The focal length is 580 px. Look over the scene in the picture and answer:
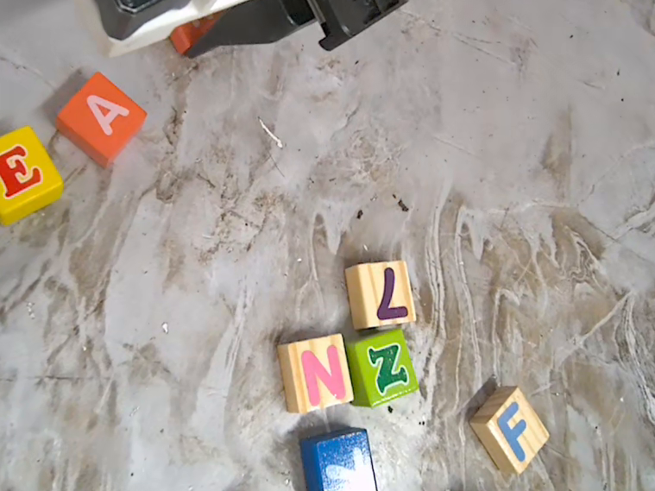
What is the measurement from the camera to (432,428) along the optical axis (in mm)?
317

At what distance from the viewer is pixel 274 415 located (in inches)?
11.00

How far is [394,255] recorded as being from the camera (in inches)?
12.90

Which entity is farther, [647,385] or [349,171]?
[647,385]

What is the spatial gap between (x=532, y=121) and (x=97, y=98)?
0.914ft

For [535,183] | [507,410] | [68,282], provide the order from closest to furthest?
[68,282], [507,410], [535,183]

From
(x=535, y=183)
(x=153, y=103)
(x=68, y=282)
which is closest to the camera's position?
(x=68, y=282)

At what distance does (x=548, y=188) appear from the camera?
0.39m

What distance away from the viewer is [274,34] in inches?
9.13

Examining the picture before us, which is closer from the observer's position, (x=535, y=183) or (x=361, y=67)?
(x=361, y=67)

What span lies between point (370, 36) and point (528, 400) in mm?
216

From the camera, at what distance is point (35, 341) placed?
23.6cm

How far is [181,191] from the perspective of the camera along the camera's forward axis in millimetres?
278

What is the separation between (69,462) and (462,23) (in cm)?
33.0

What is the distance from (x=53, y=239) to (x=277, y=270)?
0.11 meters

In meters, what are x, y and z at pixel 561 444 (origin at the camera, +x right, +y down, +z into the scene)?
(0.127, 0.103, 0.353)

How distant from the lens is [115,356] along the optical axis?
251 millimetres

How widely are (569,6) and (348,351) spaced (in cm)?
30.2

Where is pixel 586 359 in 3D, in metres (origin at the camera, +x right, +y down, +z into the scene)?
(0.151, 0.062, 0.375)

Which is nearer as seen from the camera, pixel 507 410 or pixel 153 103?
pixel 153 103

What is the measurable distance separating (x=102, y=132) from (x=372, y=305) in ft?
0.50

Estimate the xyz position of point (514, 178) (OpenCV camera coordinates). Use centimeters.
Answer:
(11.3, -4.0, 37.9)

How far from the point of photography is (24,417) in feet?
0.75
